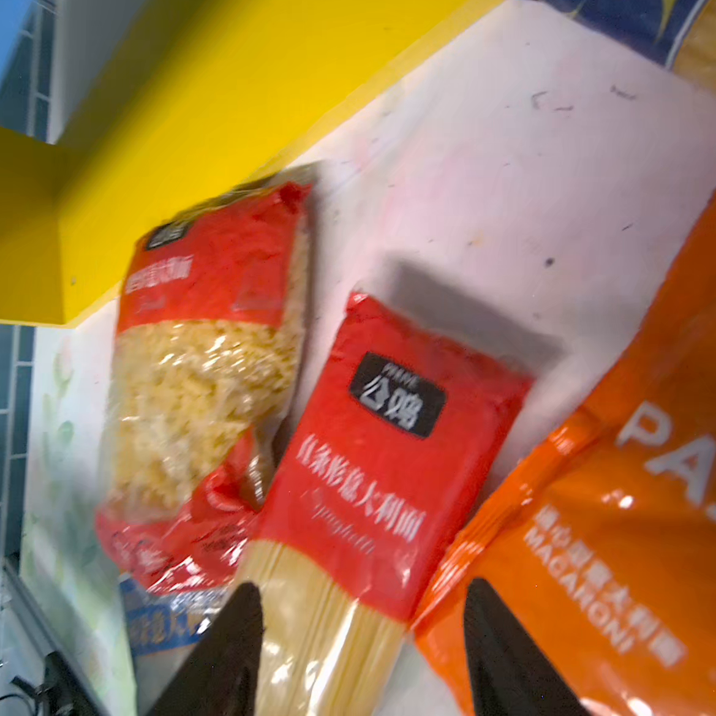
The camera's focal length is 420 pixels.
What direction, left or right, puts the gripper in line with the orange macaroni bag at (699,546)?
Right
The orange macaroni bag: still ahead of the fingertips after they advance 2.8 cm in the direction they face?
No
